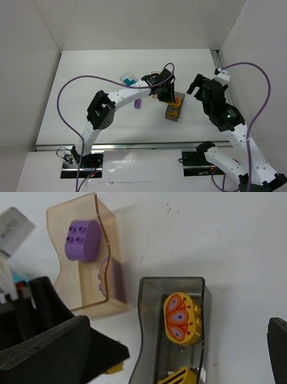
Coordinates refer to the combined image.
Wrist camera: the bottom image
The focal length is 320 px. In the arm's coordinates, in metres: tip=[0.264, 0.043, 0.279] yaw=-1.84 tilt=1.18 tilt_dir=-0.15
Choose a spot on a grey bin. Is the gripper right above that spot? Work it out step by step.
Grey bin: pixel (140, 363)
Where the gripper would land: (247, 360)
Error right in the picture ≈ -0.122 m
Error up in the picture ≈ -0.007 m
Picture right, in the arm's axes = (cos(yaw), sin(yaw)) = (cos(-1.84), sin(-1.84)) = (-0.266, -0.964)
Picture up, in the arm's axes = (-sin(yaw), cos(yaw)) = (0.964, -0.266)
Move = error right × picture right + error up × picture up = -0.122 × (-0.266, -0.964) + (-0.007) × (0.964, -0.266) = (0.026, 0.119) m
New position = tip + move = (0.264, 0.043) + (0.026, 0.119) = (0.290, 0.162) m
Length of the move = √(0.026² + 0.119²) = 0.122 m
Lined up (within 0.02 m)? 0.122 ≥ 0.02, so no
